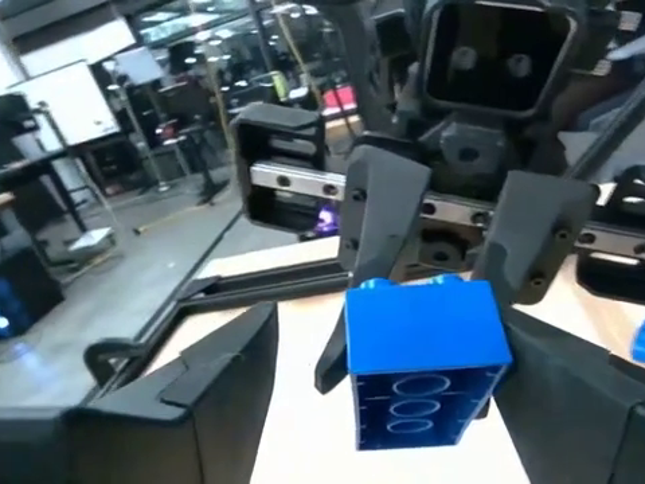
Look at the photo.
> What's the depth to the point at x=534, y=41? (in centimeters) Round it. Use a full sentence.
The depth of the point at x=534, y=41 is 14 cm.
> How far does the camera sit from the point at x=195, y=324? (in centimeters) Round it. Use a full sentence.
The depth of the point at x=195, y=324 is 66 cm.
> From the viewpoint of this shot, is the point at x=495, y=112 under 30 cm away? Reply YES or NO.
YES
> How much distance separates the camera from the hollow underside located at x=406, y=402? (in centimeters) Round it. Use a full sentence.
The depth of the hollow underside located at x=406, y=402 is 10 cm.
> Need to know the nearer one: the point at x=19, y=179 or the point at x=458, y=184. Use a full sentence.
Of the point at x=19, y=179 and the point at x=458, y=184, the one in front from the camera's view is the point at x=458, y=184.
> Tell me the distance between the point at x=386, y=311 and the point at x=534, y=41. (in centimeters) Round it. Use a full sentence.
The point at x=386, y=311 and the point at x=534, y=41 are 11 cm apart.
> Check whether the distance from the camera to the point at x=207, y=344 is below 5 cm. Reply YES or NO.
NO
